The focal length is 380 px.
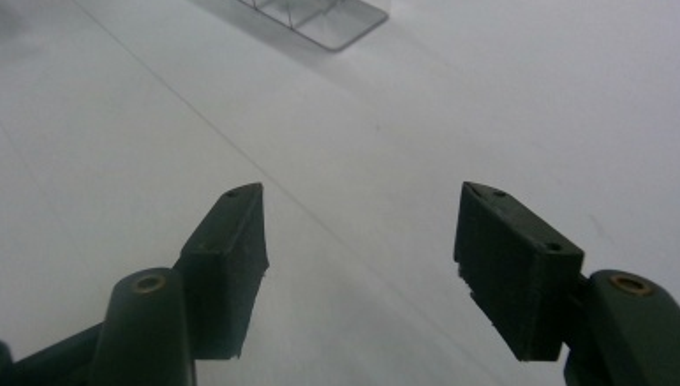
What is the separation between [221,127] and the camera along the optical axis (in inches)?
8.58

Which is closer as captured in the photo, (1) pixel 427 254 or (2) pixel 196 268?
(2) pixel 196 268

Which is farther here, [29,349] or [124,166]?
[124,166]

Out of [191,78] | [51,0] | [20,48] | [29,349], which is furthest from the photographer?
[51,0]

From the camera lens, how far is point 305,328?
0.153 metres

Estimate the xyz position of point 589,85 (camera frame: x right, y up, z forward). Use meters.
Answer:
(0.144, 0.062, 0.224)

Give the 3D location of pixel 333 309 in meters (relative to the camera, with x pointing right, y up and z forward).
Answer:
(-0.003, -0.048, 0.157)

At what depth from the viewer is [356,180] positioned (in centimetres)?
19.2

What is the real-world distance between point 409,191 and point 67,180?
182mm

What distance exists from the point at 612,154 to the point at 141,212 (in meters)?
0.238

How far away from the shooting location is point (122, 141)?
0.216 meters

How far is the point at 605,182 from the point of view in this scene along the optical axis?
18.6cm

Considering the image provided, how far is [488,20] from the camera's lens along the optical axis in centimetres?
26.4

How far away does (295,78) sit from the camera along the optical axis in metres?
0.239

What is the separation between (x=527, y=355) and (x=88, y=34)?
34.2 centimetres

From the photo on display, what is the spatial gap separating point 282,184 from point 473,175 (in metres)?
0.095

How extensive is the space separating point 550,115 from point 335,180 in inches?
4.87

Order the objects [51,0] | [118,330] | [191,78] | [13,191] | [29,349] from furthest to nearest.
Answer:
[51,0] → [191,78] → [13,191] → [29,349] → [118,330]

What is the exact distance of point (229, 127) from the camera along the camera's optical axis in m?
0.218

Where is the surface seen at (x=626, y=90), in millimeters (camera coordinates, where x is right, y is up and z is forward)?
(162, 58, 220)

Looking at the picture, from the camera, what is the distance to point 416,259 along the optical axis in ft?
0.550

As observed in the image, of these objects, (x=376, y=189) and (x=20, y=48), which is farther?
(x=20, y=48)

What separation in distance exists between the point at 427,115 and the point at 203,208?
5.12 inches
